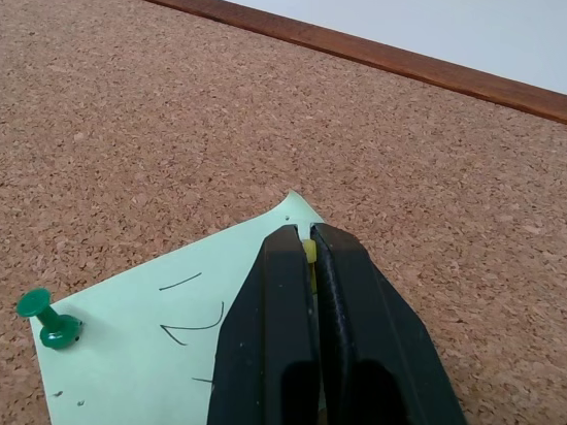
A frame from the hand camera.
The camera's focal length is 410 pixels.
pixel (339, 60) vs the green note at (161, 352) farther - Pixel (339, 60)
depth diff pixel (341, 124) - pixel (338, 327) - 3.1 in
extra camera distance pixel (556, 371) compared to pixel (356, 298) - 1.0 in
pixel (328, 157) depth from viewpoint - 5.3 in
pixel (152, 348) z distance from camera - 3.5 in
